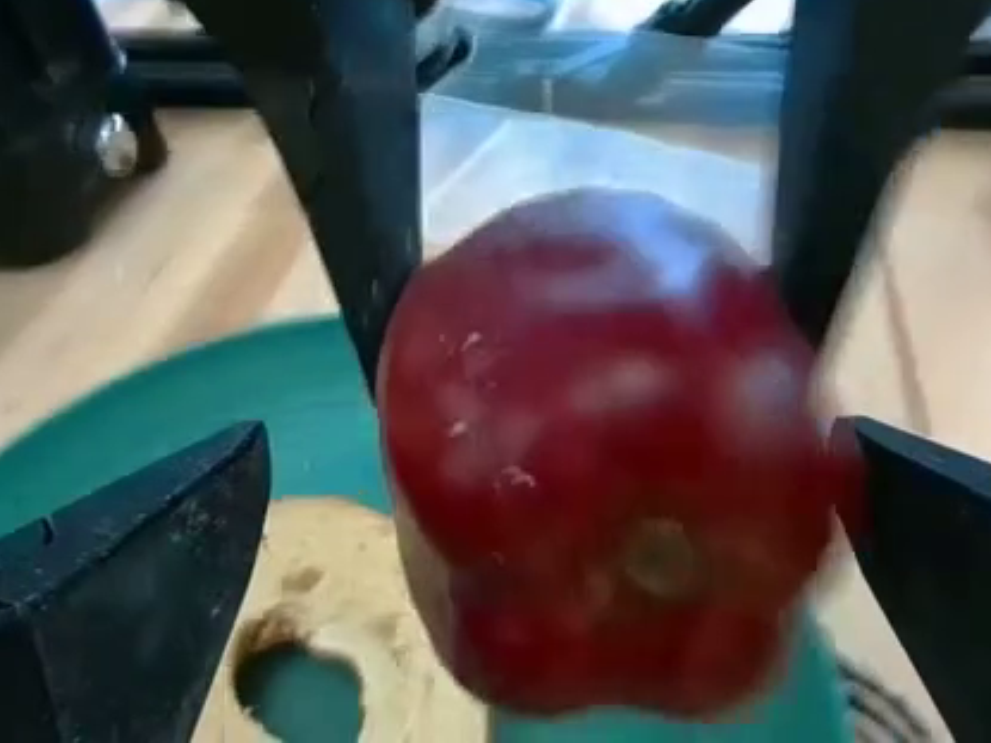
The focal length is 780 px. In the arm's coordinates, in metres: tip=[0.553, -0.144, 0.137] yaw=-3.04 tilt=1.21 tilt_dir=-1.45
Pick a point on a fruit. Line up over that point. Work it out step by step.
Fruit: pixel (624, 479)
Spot straight below the gripper: (552, 456)
Error right in the picture ~ 0.007 m
Error up in the picture ~ -0.019 m
Picture right, in the arm's axes = (cos(yaw), sin(yaw)) = (cos(-3.04), sin(-3.04)) = (-0.995, -0.101)
Picture up, in the arm's axes = (-sin(yaw), cos(yaw)) = (0.101, -0.995)
Move = error right * picture right + error up * picture up = 0.007 * (-0.995, -0.101) + (-0.019) * (0.101, -0.995) = (-0.009, 0.018) m
Target = tip + move = (0.553, -0.144) + (-0.009, 0.018) = (0.544, -0.126) m
Distance to move = sqrt((-0.009)**2 + 0.018**2) = 0.02012 m
Lined up before the move (within 0.02 m)? 0.02012 >= 0.02, so no
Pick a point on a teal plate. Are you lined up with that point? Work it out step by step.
Teal plate: pixel (273, 376)
Spot straight below the gripper: (552, 456)
Error right in the picture ~ -0.088 m
Error up in the picture ~ 0.122 m
Picture right, in the arm's axes = (cos(yaw), sin(yaw)) = (cos(-3.04), sin(-3.04)) = (-0.995, -0.101)
Picture up, in the arm's axes = (-sin(yaw), cos(yaw)) = (0.101, -0.995)
Move = error right * picture right + error up * picture up = -0.088 * (-0.995, -0.101) + 0.122 * (0.101, -0.995) = (0.100, -0.113) m
Target = tip + move = (0.553, -0.144) + (0.100, -0.113) = (0.653, -0.257) m
Distance to move = sqrt(0.100**2 + (-0.113)**2) = 0.151 m
Lined up (within 0.02 m)? 0.151 >= 0.02, so no
